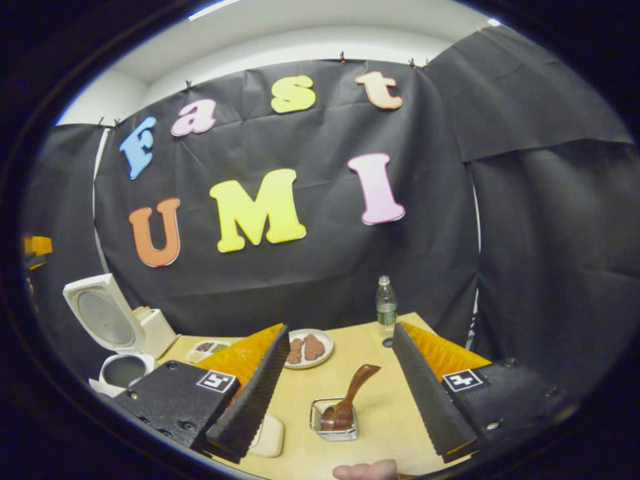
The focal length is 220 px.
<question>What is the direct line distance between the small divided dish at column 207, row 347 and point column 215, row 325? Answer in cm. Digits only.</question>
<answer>16.9</answer>
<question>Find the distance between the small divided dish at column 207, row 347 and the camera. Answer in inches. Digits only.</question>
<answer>24.2</answer>
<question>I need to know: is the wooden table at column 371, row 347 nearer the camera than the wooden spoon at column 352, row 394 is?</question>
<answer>no</answer>
